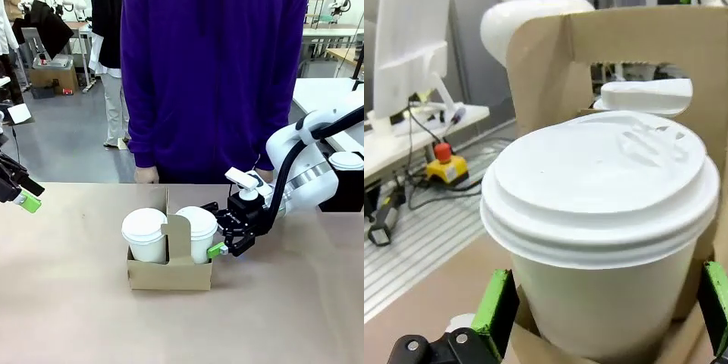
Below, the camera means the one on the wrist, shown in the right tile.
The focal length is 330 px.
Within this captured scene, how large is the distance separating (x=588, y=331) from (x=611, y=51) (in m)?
0.13

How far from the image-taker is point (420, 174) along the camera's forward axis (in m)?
0.87

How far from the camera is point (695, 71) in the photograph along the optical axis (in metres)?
0.13

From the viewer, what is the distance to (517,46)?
0.15 metres

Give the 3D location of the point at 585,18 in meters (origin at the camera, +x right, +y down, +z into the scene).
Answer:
(0.018, -0.081, 0.150)

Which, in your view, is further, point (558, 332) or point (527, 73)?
point (527, 73)

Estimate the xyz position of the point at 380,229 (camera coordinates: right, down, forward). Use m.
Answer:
(-0.342, 0.094, 0.627)

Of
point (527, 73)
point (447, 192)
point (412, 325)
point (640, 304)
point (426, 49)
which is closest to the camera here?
point (640, 304)

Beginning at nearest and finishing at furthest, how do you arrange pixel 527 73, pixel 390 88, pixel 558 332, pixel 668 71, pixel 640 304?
pixel 640 304, pixel 558 332, pixel 527 73, pixel 390 88, pixel 668 71

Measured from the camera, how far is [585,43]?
6.30 inches

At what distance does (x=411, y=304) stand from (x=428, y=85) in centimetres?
76.0

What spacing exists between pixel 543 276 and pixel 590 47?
117 mm

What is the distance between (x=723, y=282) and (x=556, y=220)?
0.241 feet

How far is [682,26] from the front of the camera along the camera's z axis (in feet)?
0.41

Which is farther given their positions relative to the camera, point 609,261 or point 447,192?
point 447,192

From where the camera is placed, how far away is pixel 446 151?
2.646 feet

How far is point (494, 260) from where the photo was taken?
1.110ft

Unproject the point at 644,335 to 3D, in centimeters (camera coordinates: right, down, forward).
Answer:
(3.7, 6.0, 11.6)

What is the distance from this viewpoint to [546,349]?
143mm

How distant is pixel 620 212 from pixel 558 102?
0.356ft

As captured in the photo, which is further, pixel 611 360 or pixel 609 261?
pixel 611 360

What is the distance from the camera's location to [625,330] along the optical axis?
0.11 m

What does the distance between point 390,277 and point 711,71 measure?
0.60 metres
